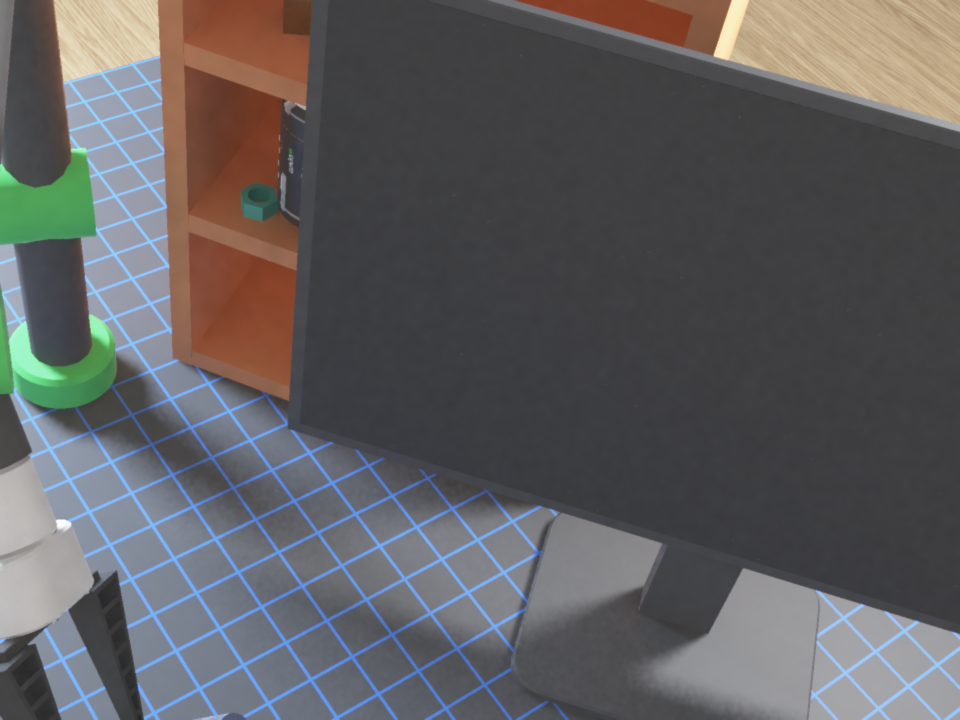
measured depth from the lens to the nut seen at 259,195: 1011 mm
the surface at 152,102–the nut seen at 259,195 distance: 389 mm
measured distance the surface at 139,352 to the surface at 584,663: 453 mm
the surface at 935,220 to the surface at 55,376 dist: 680 mm
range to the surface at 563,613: 1000 mm
